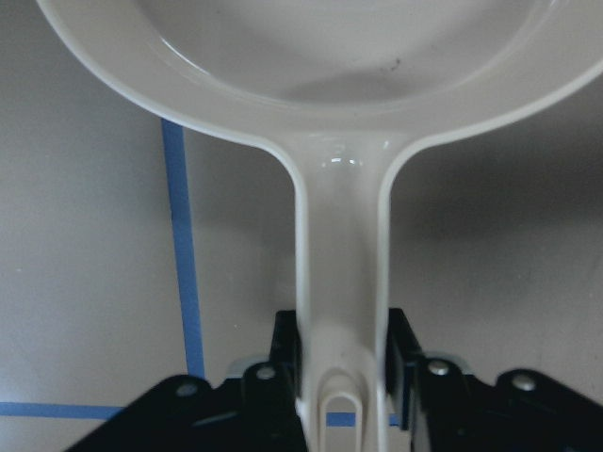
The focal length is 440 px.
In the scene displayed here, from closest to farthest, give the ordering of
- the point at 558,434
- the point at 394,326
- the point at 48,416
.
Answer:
1. the point at 558,434
2. the point at 394,326
3. the point at 48,416

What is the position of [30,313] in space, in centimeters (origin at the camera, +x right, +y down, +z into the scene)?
(-14.8, 4.7, 23.3)

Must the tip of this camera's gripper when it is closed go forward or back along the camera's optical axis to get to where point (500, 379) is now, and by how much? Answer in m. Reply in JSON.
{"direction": "back", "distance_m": 0.053}

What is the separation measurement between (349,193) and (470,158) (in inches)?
3.04

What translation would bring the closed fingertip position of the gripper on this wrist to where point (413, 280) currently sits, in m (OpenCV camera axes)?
(0.040, -0.011, 0.059)

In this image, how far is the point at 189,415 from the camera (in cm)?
9.8

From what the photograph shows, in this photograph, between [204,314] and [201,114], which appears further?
[204,314]

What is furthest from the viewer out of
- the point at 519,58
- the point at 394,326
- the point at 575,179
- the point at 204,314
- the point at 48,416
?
the point at 48,416

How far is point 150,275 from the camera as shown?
223mm

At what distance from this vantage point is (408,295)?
221 mm

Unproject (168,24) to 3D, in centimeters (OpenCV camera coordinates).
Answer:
(-5.8, -8.2, 18.0)

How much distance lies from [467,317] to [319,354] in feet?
0.337

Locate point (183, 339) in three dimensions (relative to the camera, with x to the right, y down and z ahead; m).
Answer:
(-0.067, 0.061, 0.233)

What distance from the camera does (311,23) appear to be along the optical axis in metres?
0.179

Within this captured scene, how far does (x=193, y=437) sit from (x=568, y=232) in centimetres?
19.1

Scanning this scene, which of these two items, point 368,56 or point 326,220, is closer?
point 326,220

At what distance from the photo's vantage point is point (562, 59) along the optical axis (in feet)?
0.519

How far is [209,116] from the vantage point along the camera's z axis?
0.158 metres

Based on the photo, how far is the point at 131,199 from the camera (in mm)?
212

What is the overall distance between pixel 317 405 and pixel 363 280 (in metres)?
0.047

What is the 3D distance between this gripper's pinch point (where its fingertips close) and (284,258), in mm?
67

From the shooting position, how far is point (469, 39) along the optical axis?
0.180m

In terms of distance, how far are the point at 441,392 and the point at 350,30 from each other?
0.143 m

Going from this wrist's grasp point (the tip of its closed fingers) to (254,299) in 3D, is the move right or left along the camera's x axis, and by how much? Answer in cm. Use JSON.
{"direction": "left", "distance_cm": 3.9}

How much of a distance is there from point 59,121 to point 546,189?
0.745ft

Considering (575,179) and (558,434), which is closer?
(558,434)

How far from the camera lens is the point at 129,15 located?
0.174m
